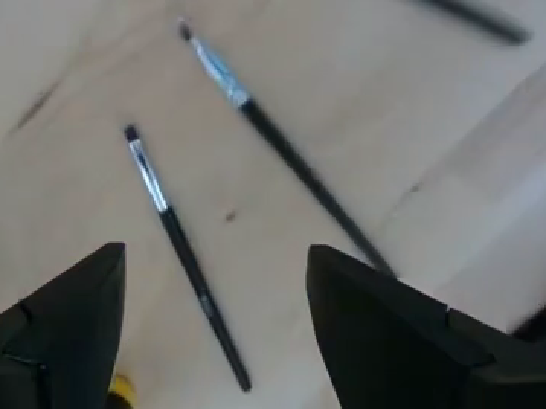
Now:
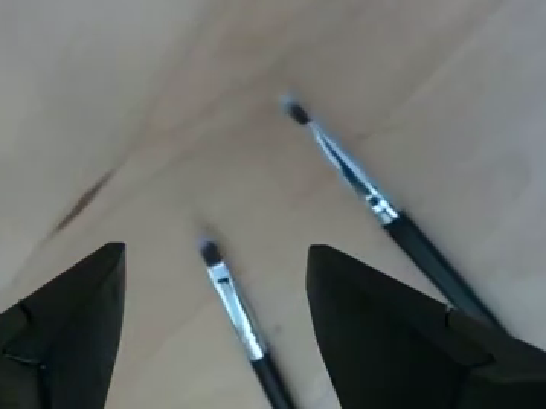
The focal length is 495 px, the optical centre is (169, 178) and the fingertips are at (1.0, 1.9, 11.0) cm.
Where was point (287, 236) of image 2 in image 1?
[181, 121]
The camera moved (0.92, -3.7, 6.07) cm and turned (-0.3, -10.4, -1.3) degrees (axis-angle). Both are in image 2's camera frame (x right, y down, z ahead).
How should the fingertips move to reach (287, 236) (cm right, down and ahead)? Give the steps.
Match in image 1: (181, 121)
Lens distortion: small
Without the rotation = (181, 121) rotated by (0.3, 10.4, 1.3) degrees = (274, 118)
Parallax in y = 118 − 236 = -118 px
Pixels from centre = 118 − 178 = -60 px
Depth = (focal length × move down − pixels from centre × move ahead) / parallax = (495 × (-3.7) − (-60) × 6.07) / (-118) = (-1831.5 − (-364.2)) / (-118) = -1467.3 / (-118) = 12.4 cm
Right of the camera = (x − centre x) × depth / focal length = (287 − 169) × 12.4 / 495 = 3.0 cm
Down from the camera = (y − centre y) × depth / focal length = (236 − 178) × 12.4 / 495 = 1.5 cm
From the fingertips = (right, down, depth) − fingertips = (3.0, 1.5, 12.4) − (1.0, 1.9, 11.0) = (2.0, -0.4, 1.4) cm
Between the fingers? no
